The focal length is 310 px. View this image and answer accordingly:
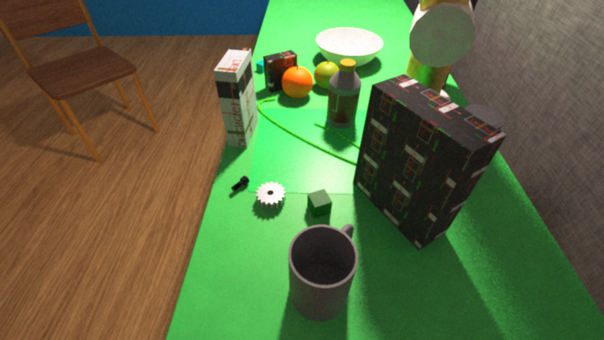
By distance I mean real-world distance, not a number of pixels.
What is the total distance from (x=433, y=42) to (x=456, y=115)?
0.263m

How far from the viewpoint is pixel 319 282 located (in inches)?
16.65

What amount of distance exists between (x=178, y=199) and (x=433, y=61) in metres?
1.450

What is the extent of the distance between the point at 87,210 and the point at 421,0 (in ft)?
5.782

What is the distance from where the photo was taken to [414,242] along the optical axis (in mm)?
464

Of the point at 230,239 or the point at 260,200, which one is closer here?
the point at 230,239

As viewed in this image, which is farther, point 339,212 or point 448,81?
point 448,81

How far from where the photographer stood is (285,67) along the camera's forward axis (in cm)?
74.2

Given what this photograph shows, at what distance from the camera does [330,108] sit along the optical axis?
2.130 ft

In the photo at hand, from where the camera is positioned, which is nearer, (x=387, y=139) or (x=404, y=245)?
(x=387, y=139)

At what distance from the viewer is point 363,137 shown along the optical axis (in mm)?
479

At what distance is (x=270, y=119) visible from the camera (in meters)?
0.683

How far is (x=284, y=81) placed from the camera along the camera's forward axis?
716 mm

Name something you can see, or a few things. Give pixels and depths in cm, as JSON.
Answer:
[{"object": "bottle", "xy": [344, 96], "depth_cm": 61.2}, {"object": "cube", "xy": [319, 203], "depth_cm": 48.6}, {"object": "box", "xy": [237, 96], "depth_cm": 53.6}]

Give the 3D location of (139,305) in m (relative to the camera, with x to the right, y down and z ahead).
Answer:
(-0.667, 0.556, 1.260)

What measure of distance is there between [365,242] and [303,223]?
0.331 feet

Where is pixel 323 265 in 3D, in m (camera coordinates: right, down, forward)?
(0.030, 0.137, 0.440)

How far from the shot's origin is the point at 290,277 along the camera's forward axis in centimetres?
35.6
